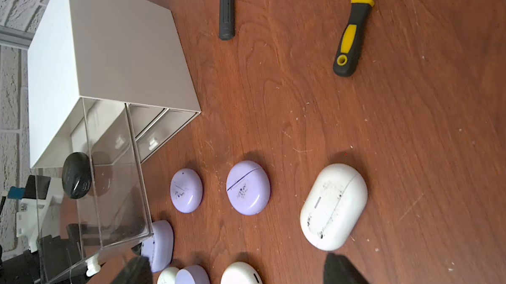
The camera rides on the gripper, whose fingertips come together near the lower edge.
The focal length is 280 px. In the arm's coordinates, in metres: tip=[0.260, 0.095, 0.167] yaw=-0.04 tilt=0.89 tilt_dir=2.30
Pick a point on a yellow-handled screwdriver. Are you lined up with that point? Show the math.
Yellow-handled screwdriver: at (349, 49)
Where the gripper would land if it went straight down: (377, 207)
Error right in the image ~ -0.011 m
Error up in the image ~ 0.115 m
Image right, in the arm's axes = (cos(yaw), sin(yaw)) = (cos(-0.04), sin(-0.04)) = (0.999, -0.040)
Image up, in the arm's axes = (-sin(yaw), cos(yaw)) = (0.040, 0.999)
Move = error right * image right + error up * image up = -0.011 * (0.999, -0.040) + 0.115 * (0.040, 0.999) = (-0.006, 0.115) m
Goal = tip + move = (0.260, 0.095) + (-0.006, 0.115) = (0.254, 0.210) m
Distance to move = sqrt((-0.006)**2 + 0.115**2) = 0.115 m
Lined up (within 0.02 m)? 0.115 >= 0.02, so no
